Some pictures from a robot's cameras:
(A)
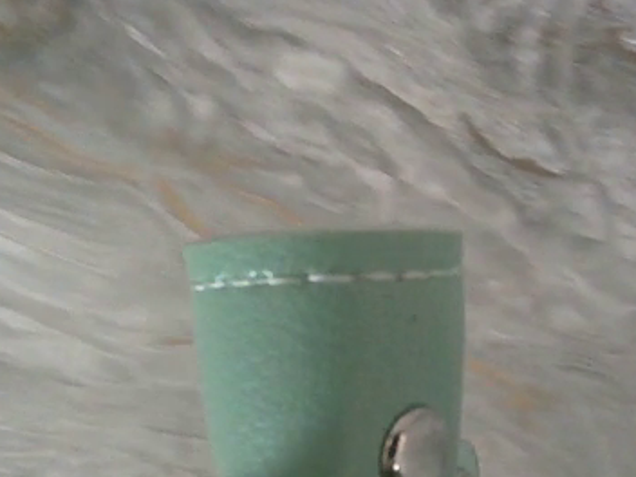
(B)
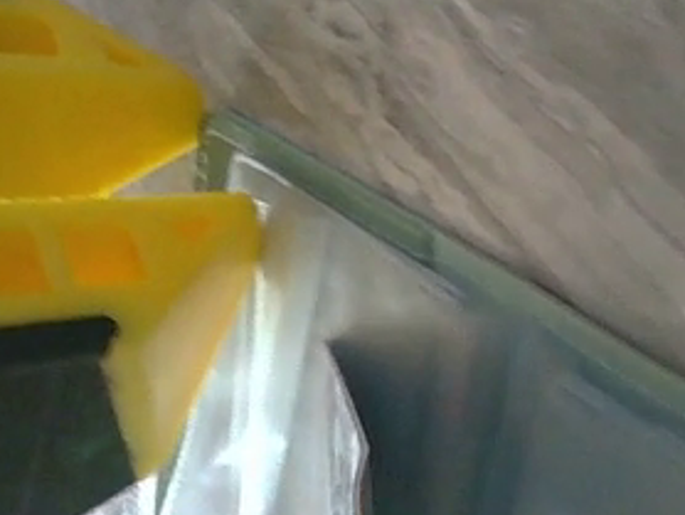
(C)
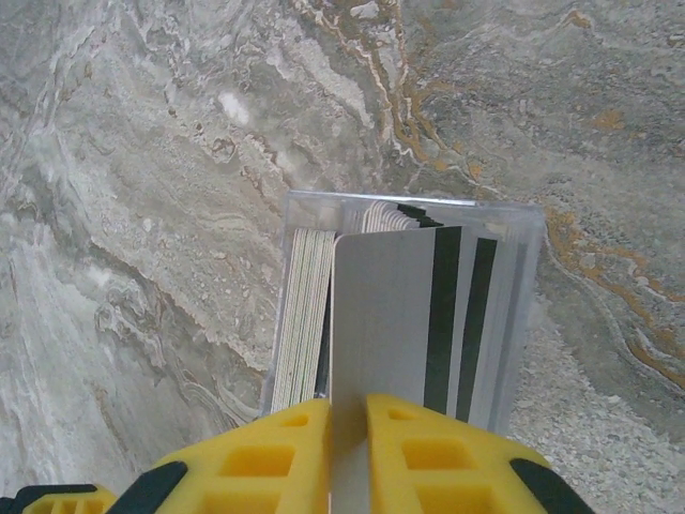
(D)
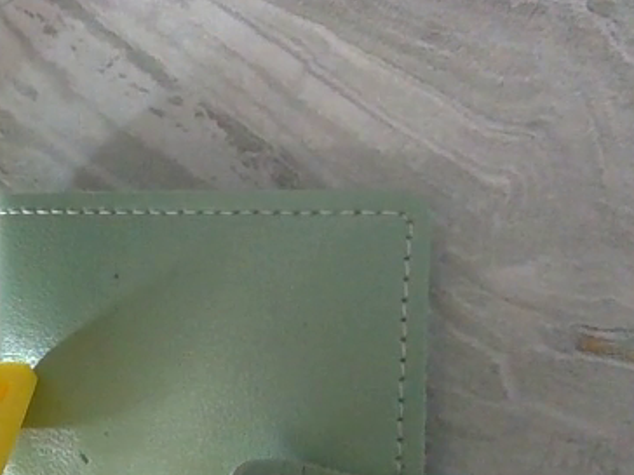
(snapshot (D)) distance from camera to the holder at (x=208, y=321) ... 10.5cm.
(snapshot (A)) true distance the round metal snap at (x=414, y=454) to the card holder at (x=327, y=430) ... 0.8cm.
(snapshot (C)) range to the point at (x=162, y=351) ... 29.3cm.
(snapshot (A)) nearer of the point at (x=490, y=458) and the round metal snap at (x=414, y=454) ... The round metal snap at (x=414, y=454).
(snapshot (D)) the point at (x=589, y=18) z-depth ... 10.5cm.
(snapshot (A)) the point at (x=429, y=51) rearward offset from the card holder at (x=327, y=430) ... 19.6cm.
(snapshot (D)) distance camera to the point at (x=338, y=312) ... 10.2cm.
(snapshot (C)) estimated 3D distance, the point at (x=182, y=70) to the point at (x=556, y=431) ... 29.9cm.
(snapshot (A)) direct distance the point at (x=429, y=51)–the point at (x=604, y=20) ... 7.1cm.
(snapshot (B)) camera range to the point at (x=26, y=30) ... 15.2cm.
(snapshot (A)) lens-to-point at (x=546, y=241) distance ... 23.8cm.
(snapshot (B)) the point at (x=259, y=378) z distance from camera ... 16.7cm.
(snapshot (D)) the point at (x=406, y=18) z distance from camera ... 11.1cm.
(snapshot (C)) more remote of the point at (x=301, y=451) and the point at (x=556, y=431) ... The point at (x=556, y=431).
